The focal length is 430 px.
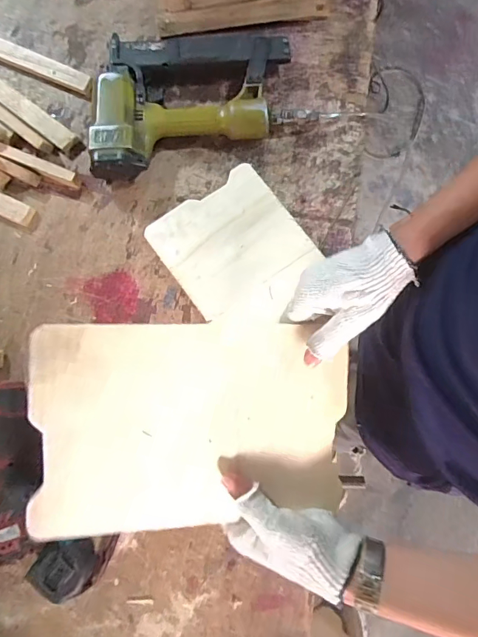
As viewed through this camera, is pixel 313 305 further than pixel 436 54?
No

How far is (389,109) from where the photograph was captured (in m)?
1.354

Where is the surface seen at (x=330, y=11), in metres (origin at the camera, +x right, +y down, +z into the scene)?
(0.147, -0.498, 0.628)

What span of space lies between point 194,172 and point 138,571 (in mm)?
520

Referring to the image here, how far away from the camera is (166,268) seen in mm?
612

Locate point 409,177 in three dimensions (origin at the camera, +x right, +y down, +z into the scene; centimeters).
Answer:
(55.4, -46.0, 131.3)

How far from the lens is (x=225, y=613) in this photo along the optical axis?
0.566 metres

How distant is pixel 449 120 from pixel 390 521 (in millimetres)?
1259

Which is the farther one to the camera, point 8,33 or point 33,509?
point 8,33

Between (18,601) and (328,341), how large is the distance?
481 millimetres

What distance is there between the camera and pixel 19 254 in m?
0.617

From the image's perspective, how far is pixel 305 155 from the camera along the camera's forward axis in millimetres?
617

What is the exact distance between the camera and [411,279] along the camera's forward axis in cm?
36.9

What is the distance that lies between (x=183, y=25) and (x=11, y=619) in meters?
0.819

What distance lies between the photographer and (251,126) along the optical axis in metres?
0.589

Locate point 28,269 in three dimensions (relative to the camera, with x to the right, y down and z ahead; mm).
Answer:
(-287, -72, 614)

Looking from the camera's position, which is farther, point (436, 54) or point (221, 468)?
point (436, 54)

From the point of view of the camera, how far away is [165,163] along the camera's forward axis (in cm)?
62.8

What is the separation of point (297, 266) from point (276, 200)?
10.1cm

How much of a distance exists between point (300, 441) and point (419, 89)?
4.616 ft

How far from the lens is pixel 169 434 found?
1.388 ft

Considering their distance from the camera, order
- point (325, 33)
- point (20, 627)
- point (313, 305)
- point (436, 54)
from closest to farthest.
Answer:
point (313, 305) < point (20, 627) < point (325, 33) < point (436, 54)

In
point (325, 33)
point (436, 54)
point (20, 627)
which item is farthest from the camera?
point (436, 54)
